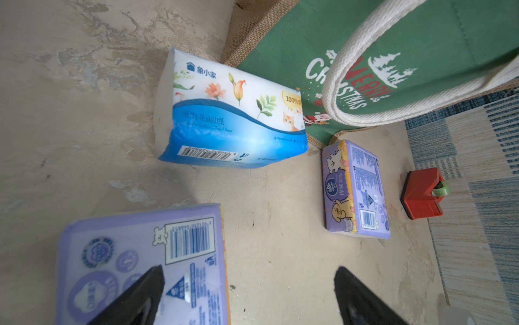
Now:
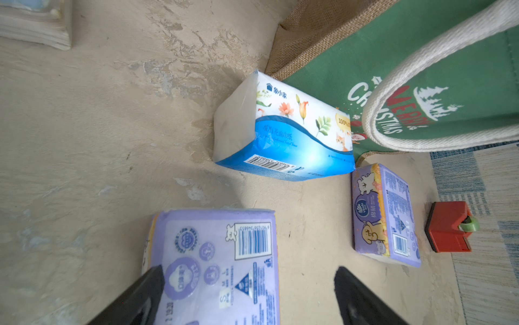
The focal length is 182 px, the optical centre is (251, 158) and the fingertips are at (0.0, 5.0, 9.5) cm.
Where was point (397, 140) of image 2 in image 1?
[364, 115]
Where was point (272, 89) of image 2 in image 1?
[194, 69]
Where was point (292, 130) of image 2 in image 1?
[224, 114]
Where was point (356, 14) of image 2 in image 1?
out of view
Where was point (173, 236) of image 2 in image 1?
[79, 251]
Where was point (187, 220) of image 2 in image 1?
[100, 230]
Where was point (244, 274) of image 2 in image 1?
[178, 278]
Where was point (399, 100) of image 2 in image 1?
[356, 72]
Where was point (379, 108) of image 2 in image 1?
[338, 83]
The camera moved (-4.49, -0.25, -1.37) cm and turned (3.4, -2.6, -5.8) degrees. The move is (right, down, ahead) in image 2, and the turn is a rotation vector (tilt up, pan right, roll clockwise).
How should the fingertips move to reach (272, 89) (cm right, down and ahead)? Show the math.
In image 1: (194, 69)
Lens distortion: small
With the camera's turn undone = (194, 69) rotated by (-3.4, 2.6, 5.8) degrees = (213, 78)
Parallax in x = 213 - 272 = -59 px
Pixels from centre = 213 - 251 = -38 px
Depth = (focal length · move right - pixels from centre · move ahead) / parallax = (182 · (-4.49) - (-38) · (-1.37)) / (-59) = (-817.18 - 52.06) / (-59) = -869.24 / (-59) = 14.7 cm
Right of the camera ≈ 1.7 cm
Down from the camera ≈ -5.2 cm
Offset = (right, down, depth) - fingertips = (1.7, -5.2, 14.7) - (0.0, 5.0, 9.5) = (1.7, -10.2, 5.2) cm
Between the fingers? no
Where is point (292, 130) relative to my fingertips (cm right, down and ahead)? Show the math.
In image 1: (224, 114)
Lens distortion: small
With the camera's turn undone = (224, 114) rotated by (-3.4, 2.6, 5.8) degrees = (237, 123)
Parallax in x = 237 - 292 = -55 px
Pixels from centre = 237 - 251 = -14 px
Depth = (focal length · move right - pixels from centre · move ahead) / parallax = (182 · (-4.49) - (-14) · (-1.37)) / (-55) = (-817.18 - 19.18) / (-55) = -836.36 / (-55) = 15.2 cm
Right of the camera ≈ 3.5 cm
Down from the camera ≈ -2.1 cm
Offset = (right, down, depth) - fingertips = (3.5, -2.1, 15.2) - (0.0, 5.0, 9.5) = (3.5, -7.1, 5.7) cm
Between the fingers? no
